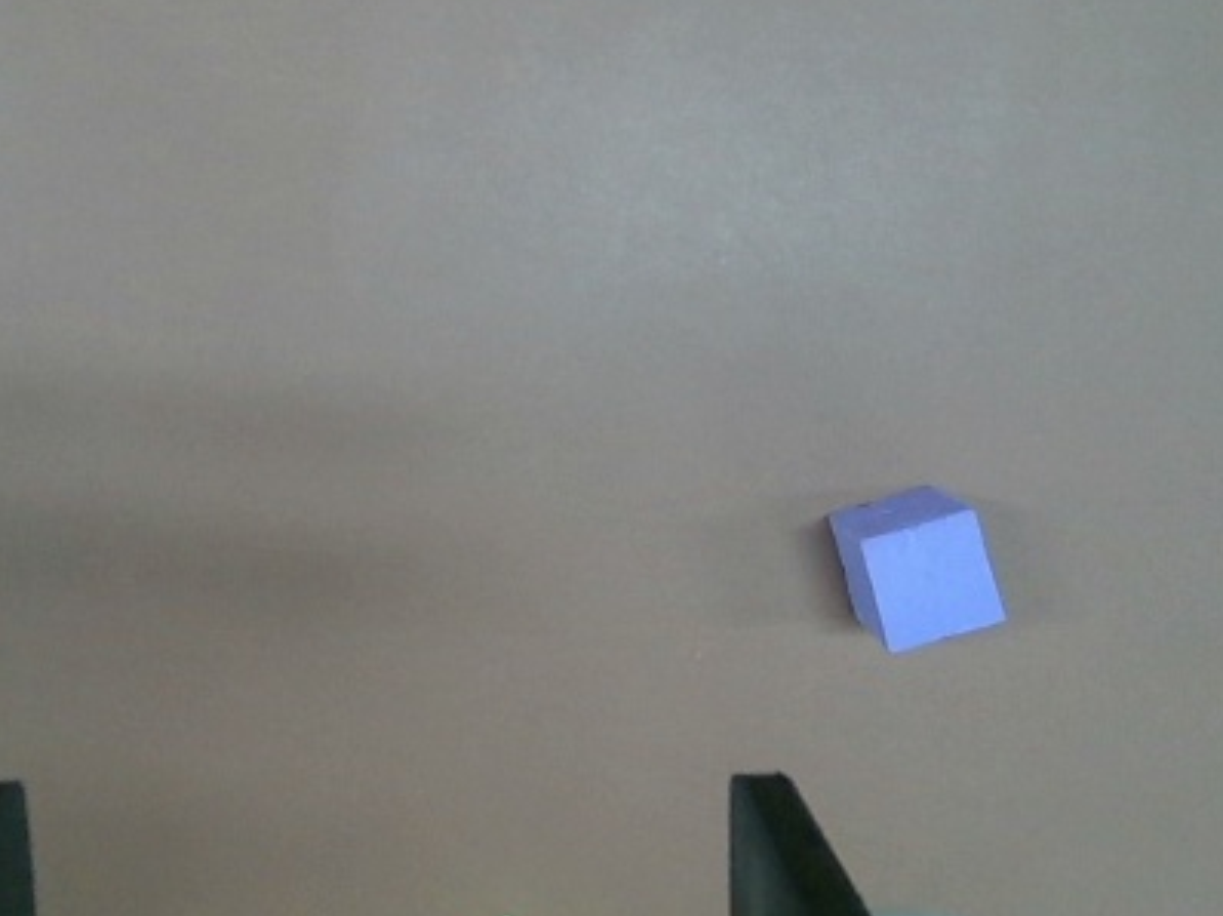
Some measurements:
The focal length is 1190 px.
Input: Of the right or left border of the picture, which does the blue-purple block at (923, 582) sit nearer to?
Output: right
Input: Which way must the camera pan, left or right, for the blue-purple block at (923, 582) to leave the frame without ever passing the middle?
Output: left
